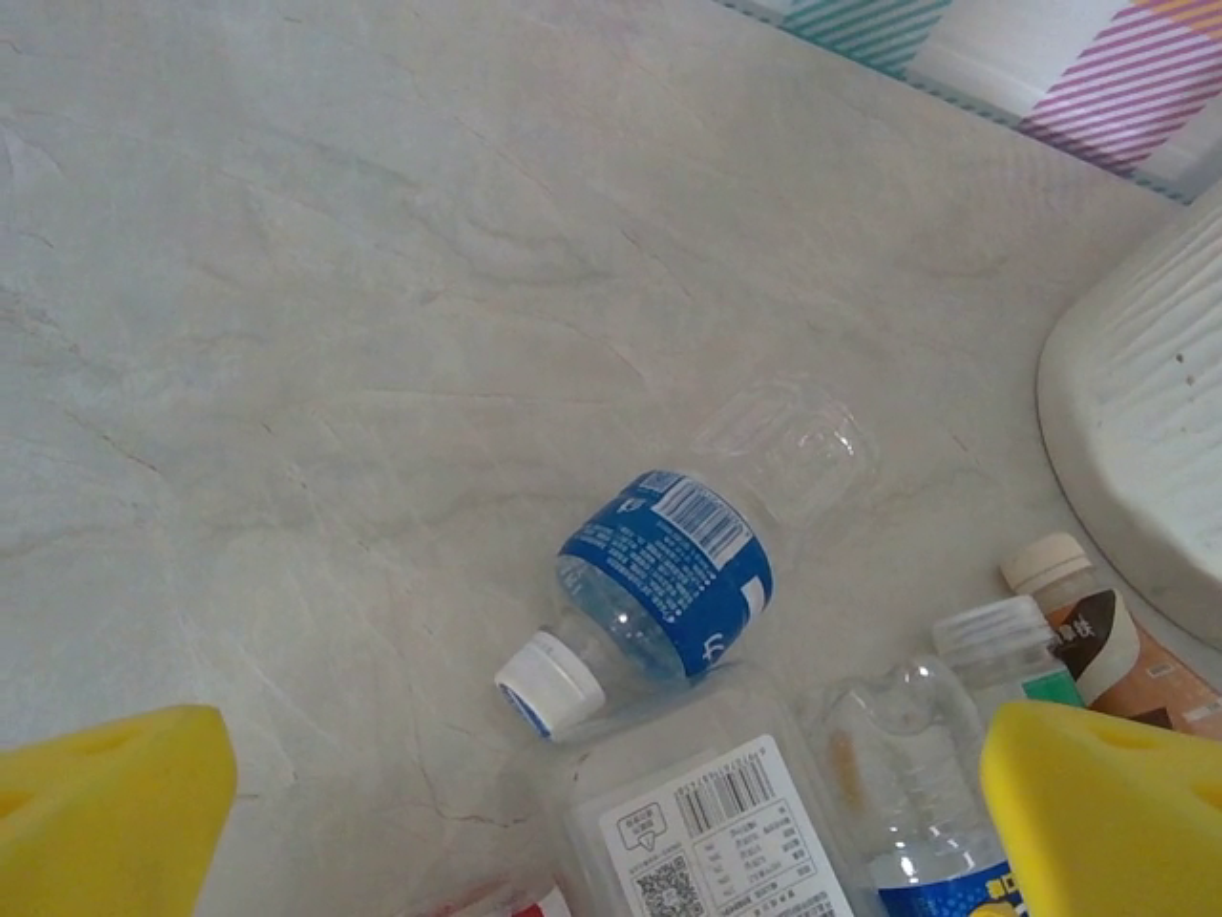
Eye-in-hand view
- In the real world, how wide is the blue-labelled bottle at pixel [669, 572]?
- roughly 5.9 cm
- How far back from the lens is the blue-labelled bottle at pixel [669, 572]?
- roughly 23.0 cm
